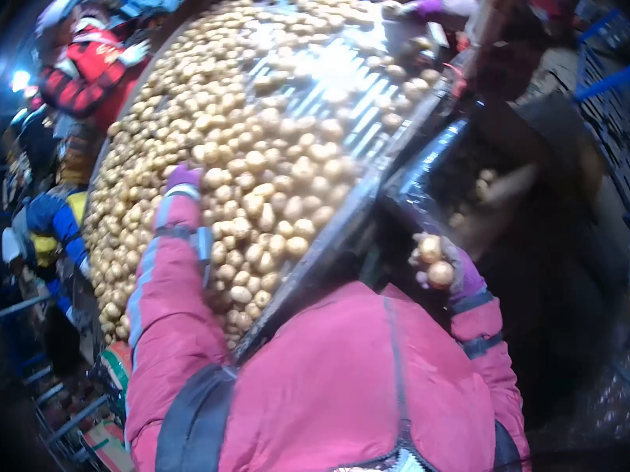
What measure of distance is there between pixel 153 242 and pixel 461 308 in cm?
52.8

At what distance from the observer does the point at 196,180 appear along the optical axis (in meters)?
0.474

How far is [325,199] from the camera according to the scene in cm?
52.7

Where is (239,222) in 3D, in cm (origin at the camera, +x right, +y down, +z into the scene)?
(-17.1, -3.0, 52.9)

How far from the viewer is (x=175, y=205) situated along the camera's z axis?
39.9 cm

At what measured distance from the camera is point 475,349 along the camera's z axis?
12.35 inches

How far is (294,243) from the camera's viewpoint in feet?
1.742

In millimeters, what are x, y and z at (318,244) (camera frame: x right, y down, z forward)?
(7, 17, 515)

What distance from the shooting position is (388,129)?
49.8 cm

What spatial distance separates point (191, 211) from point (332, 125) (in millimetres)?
355

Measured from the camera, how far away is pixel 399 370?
0.627 ft

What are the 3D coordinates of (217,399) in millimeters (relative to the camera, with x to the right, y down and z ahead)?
(-93, 150, 174)

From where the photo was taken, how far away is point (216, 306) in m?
0.567

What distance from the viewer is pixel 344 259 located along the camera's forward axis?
4.371ft

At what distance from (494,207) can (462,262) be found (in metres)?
0.360
